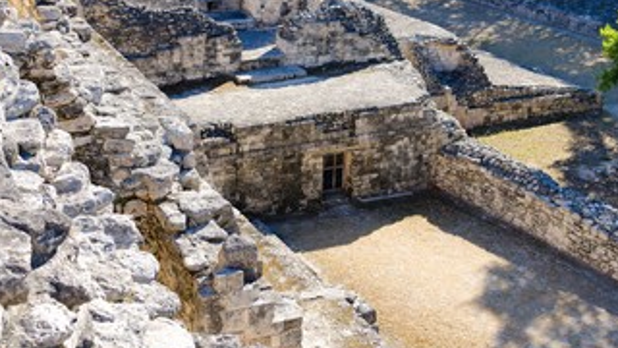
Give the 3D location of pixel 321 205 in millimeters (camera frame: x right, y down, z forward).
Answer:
(194, 501, 15338)

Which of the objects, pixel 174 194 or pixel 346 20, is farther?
pixel 346 20

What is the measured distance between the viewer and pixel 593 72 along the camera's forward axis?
2243cm

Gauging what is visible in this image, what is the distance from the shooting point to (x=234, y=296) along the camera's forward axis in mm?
7254

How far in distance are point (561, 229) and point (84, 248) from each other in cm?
1041

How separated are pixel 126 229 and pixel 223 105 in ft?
33.3

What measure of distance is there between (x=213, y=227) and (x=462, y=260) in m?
6.90

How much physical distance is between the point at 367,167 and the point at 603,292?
4.18 m

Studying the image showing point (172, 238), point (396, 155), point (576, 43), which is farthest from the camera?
point (576, 43)

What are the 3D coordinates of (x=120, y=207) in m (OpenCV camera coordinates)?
(-1.49, 0.27, 7.63)

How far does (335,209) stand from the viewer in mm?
15317

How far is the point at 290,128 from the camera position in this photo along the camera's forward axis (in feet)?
48.4

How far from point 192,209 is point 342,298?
8.65 feet

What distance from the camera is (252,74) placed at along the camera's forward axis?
16934mm

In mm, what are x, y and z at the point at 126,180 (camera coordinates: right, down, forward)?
(-1457, 54, 7685)

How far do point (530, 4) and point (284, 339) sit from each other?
21528mm

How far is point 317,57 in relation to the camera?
57.0 ft

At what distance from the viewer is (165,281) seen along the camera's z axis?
7727 millimetres

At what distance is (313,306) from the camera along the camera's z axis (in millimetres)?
9578

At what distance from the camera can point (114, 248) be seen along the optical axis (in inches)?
193

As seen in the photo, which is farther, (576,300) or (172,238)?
(576,300)

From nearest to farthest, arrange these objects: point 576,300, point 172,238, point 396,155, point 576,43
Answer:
point 172,238
point 576,300
point 396,155
point 576,43

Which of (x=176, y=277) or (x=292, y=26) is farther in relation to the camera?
(x=292, y=26)
